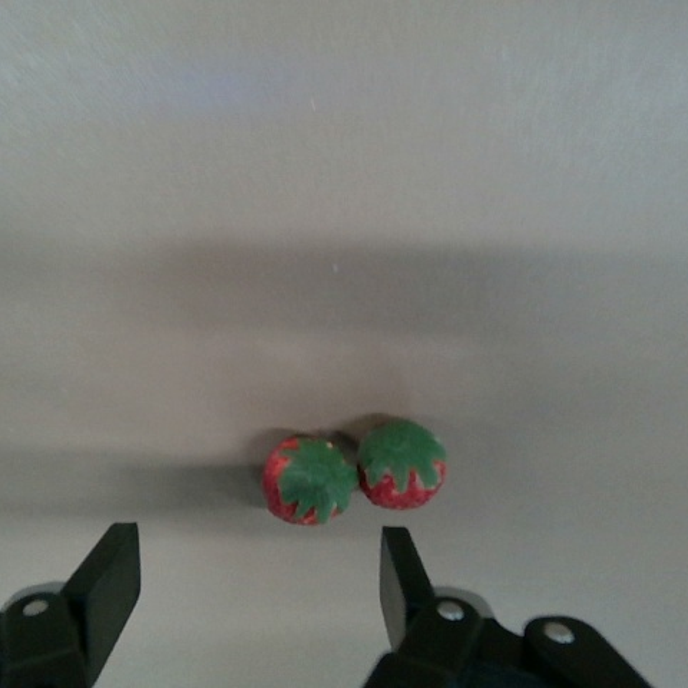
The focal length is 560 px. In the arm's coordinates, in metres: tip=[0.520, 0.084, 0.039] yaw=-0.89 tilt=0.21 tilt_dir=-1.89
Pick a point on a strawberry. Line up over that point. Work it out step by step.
Strawberry: pixel (307, 479)
Where the gripper would land: (256, 480)
Error right in the picture ≈ 0.016 m
Error up in the picture ≈ 0.010 m
Picture right, in the arm's axes = (cos(yaw), sin(yaw)) = (cos(-0.89), sin(-0.89)) = (0.629, -0.777)
Picture up, in the arm's axes = (-sin(yaw), cos(yaw)) = (0.777, 0.629)
Move = error right × picture right + error up × picture up = 0.016 × (0.629, -0.777) + 0.010 × (0.777, 0.629) = (0.018, -0.006) m
Target = tip + move = (0.520, 0.084) + (0.018, -0.006) = (0.538, 0.078) m
Distance to move = √(0.018² + (-0.006)²) = 0.019 m
Lined up already (within 0.02 m)? 0.019 < 0.02, so yes
